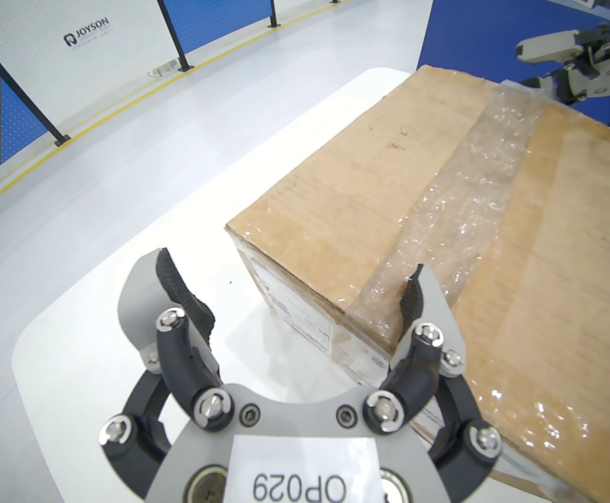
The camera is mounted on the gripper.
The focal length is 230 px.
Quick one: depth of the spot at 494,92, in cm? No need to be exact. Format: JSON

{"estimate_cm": 22}

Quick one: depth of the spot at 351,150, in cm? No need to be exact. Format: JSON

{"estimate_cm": 18}

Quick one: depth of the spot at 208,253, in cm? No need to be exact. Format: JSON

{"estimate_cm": 34}

